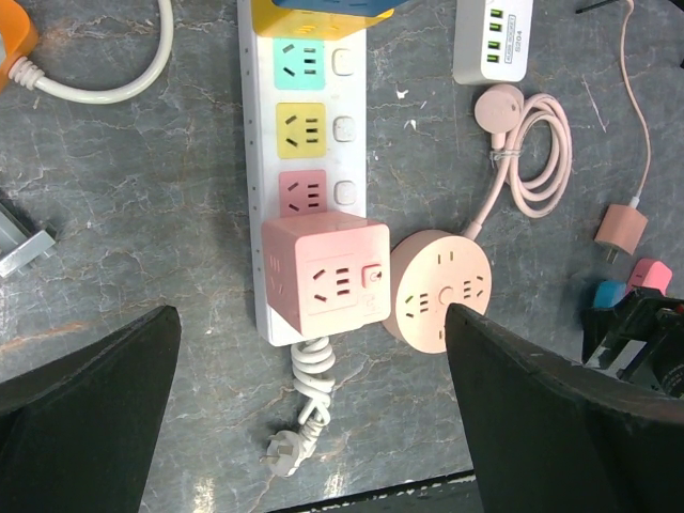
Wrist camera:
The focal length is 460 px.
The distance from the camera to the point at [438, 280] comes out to 38 cm.
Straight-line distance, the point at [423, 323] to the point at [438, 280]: 4 cm.
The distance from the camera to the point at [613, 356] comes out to 45 cm.
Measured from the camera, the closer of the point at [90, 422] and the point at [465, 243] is the point at [90, 422].
